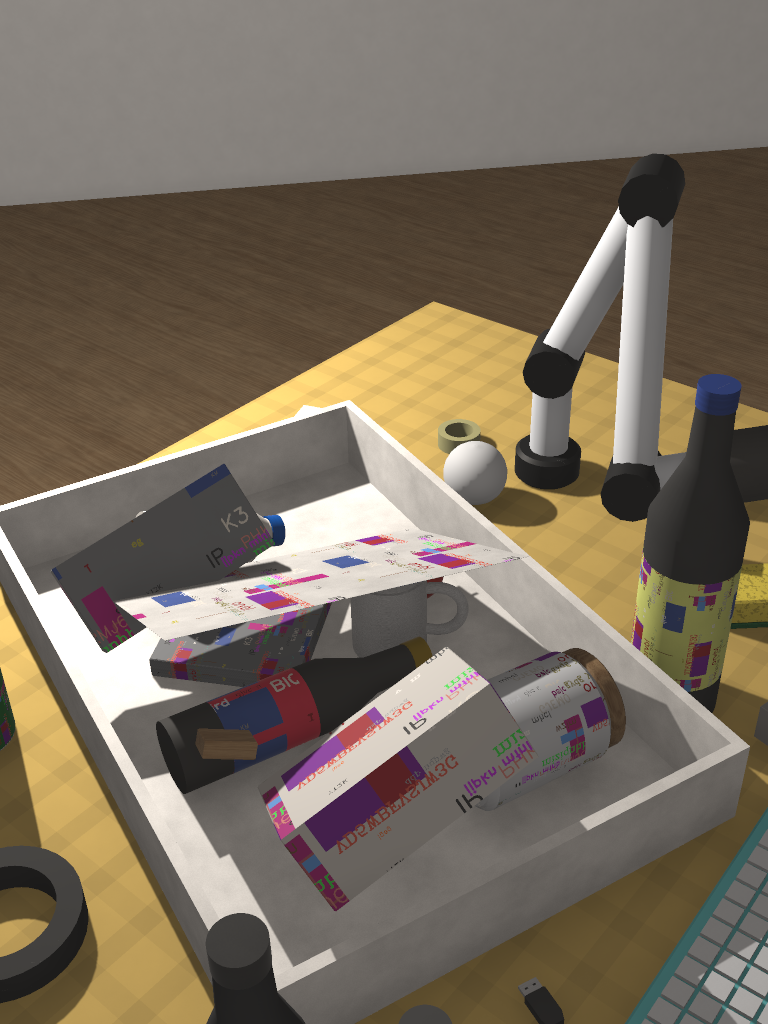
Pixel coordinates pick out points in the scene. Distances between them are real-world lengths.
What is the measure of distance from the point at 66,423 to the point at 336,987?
227.9cm

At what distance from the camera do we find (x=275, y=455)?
1.27 metres

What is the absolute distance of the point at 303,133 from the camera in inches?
160.40

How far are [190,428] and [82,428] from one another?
0.841ft

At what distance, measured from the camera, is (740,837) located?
896mm

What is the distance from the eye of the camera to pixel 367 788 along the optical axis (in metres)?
0.76

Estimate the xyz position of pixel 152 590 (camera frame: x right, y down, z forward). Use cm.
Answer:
(-19.2, 6.5, 99.7)

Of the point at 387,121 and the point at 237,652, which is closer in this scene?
the point at 237,652

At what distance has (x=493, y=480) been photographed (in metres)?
1.22

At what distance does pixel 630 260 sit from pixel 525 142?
10.863ft

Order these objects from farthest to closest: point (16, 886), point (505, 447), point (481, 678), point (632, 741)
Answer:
1. point (505, 447)
2. point (632, 741)
3. point (16, 886)
4. point (481, 678)

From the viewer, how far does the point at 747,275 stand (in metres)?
3.46

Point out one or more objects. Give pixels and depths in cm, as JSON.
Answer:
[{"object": "ball", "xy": [476, 472], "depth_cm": 121.7}]

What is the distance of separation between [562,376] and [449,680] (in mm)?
485

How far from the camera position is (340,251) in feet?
12.03

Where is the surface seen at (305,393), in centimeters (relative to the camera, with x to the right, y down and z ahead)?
(-9.6, -14.5, 146.4)

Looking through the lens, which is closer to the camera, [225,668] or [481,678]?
[481,678]

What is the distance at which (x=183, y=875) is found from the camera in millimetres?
786
